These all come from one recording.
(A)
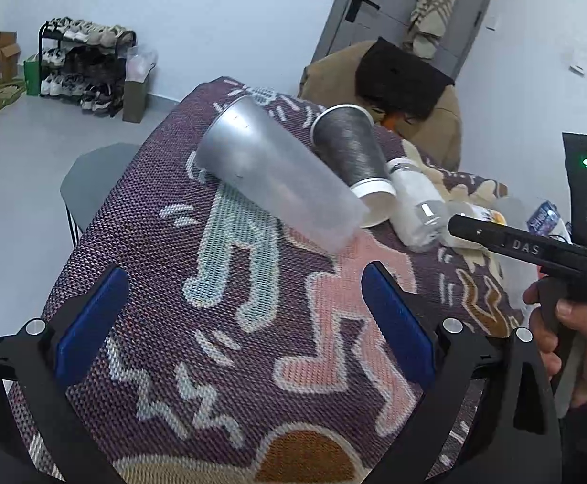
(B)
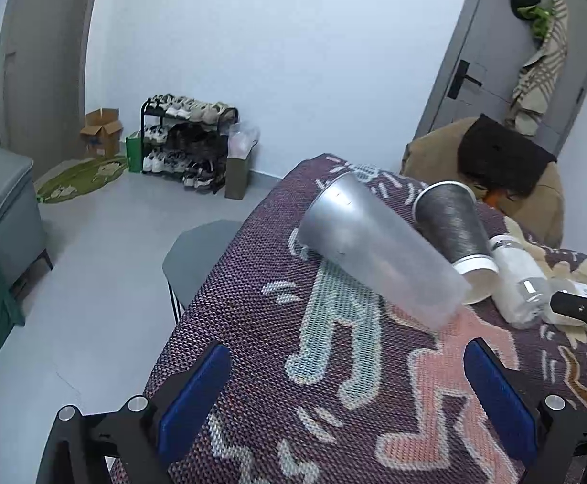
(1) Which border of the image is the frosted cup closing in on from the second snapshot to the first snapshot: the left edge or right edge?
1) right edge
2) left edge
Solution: 2
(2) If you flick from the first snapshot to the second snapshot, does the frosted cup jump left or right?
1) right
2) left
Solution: 1
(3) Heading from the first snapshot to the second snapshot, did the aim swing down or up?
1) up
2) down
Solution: 1
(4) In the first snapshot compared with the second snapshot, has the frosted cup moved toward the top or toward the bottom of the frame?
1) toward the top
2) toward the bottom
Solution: 1
